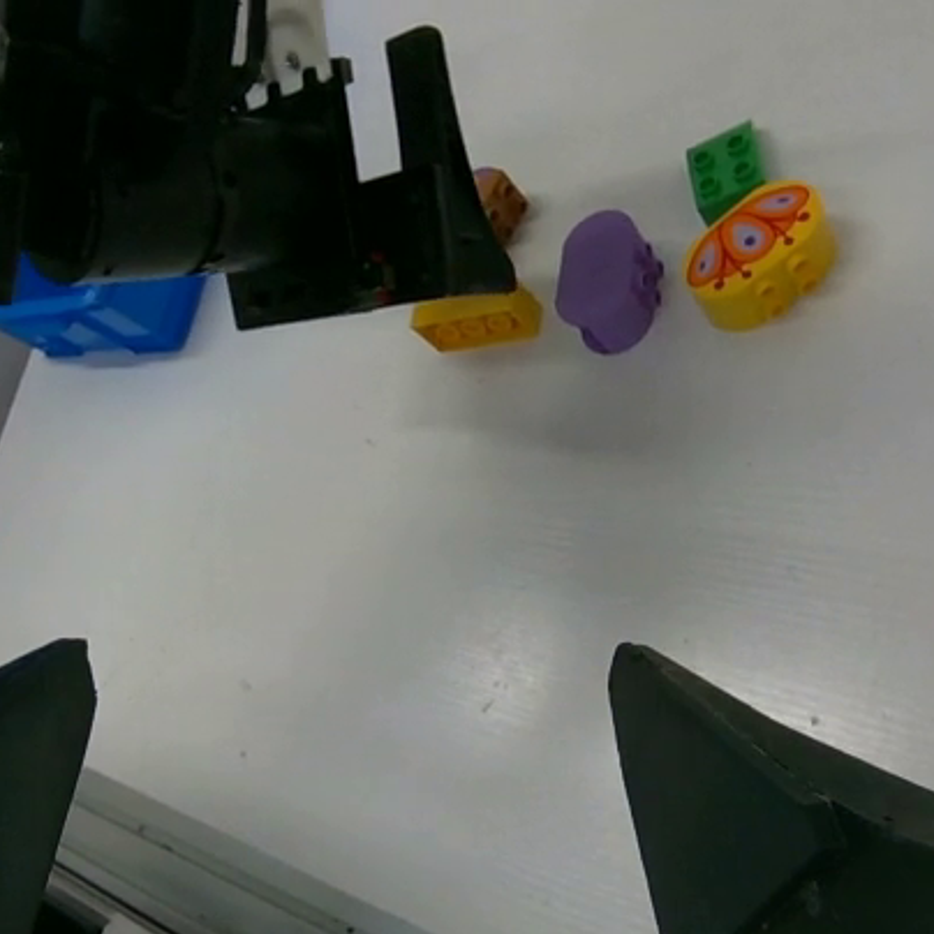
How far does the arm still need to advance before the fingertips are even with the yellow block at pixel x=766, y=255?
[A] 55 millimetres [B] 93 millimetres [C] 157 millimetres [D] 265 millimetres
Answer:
D
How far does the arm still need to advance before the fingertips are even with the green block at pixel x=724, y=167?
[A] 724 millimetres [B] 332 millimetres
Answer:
B
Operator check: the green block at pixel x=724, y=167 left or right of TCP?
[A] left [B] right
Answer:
B
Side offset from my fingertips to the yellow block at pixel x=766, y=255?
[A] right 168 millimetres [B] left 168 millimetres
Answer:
A
